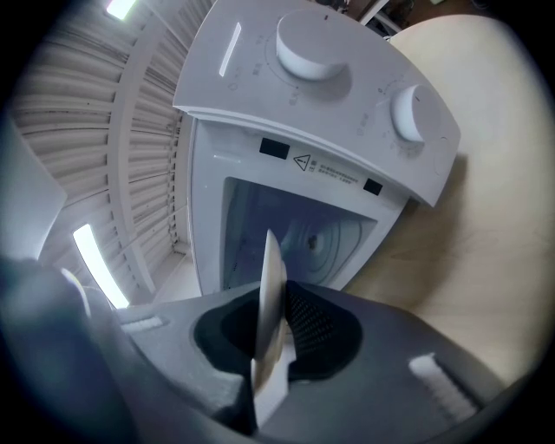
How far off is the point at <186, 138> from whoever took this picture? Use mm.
2005 mm
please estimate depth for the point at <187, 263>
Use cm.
272.3 cm
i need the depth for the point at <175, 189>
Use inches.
94.3 in
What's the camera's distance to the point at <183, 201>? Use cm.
253.3 cm
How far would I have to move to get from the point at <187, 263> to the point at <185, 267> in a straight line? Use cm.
14.4 cm
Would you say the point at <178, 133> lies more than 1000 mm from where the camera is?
yep
